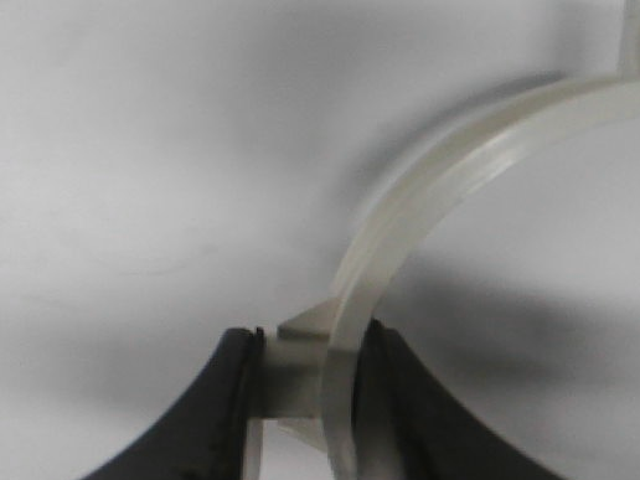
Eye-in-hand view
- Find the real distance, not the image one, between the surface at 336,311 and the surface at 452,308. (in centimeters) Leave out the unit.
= 4.7
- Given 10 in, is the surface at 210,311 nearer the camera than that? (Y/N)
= Y
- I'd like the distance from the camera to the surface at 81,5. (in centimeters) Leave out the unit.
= 13.5
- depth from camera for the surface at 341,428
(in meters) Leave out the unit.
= 0.124
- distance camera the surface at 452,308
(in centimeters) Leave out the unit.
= 15.8
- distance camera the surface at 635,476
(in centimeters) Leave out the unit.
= 17.2
